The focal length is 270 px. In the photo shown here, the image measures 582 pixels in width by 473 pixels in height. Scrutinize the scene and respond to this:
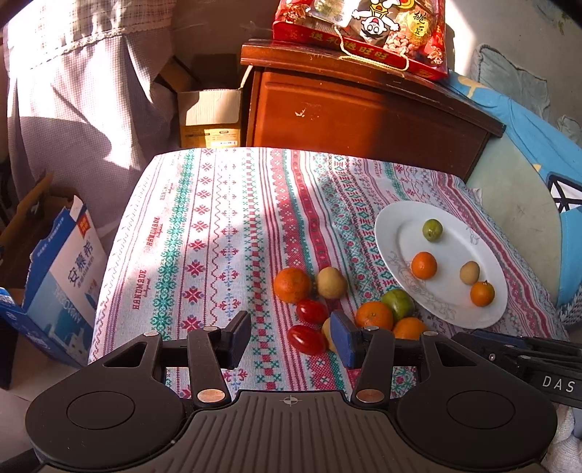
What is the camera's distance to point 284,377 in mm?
188

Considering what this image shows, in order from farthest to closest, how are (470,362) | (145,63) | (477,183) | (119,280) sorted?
(477,183) > (145,63) > (119,280) > (470,362)

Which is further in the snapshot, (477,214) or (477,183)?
(477,183)

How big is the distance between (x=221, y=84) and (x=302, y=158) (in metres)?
0.491

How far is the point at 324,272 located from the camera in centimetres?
23.7

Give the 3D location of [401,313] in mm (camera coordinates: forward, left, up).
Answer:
(221, -95, -54)

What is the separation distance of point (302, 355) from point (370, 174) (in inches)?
12.35

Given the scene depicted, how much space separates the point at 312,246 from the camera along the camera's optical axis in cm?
28.3

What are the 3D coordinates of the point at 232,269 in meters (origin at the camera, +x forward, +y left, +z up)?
(0.242, 0.053, -0.016)

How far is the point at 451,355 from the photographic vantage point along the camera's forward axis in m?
0.075

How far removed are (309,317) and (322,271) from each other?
4.4cm

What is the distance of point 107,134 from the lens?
0.364m

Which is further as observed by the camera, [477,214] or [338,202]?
[477,214]

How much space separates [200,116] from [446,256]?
19.06 inches

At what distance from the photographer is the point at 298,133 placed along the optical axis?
0.391 metres

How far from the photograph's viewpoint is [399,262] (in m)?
0.277

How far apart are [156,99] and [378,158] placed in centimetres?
40.9

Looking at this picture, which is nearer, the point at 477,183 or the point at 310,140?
the point at 310,140

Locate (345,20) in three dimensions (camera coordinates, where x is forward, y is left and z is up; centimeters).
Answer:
(38.7, -10.5, 46.0)

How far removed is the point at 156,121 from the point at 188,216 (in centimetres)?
29.2

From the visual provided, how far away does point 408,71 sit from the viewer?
48.5 cm

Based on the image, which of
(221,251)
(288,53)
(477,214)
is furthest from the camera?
(477,214)

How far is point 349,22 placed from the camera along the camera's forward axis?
0.389 m
